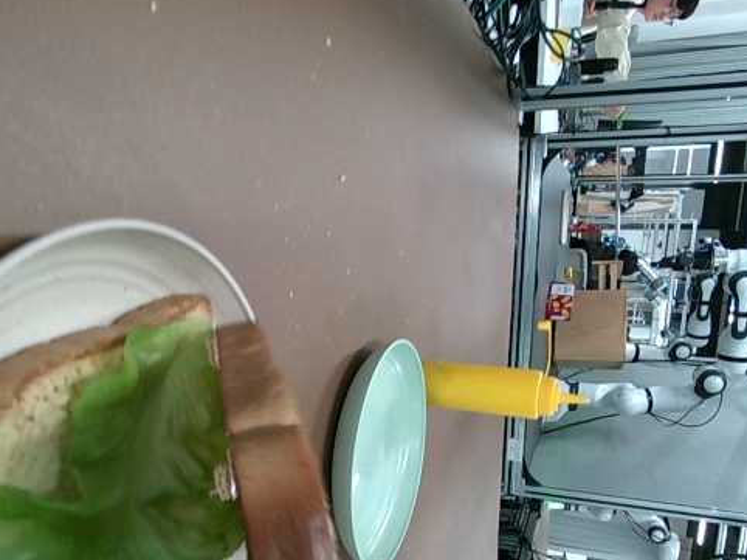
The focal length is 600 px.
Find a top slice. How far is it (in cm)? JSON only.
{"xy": [285, 517], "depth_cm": 14.0}
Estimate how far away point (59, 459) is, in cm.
19.0
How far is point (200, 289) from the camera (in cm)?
29.3
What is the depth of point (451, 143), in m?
0.792
